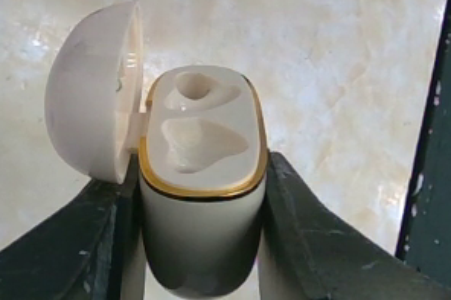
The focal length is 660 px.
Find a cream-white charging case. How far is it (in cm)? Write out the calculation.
Pixel: (195, 136)
Endpoints: (79, 22), (256, 249)
Apparent size = sqrt((256 - 79)^2 + (249 - 22)^2) = 288 px
Physical size ≈ 5.1 cm
Depth = focal length * physical size / apparent size = 660 * 5.1 / 288 = 11.7 cm
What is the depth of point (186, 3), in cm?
38.0
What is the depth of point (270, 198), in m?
0.112
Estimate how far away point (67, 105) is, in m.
0.108
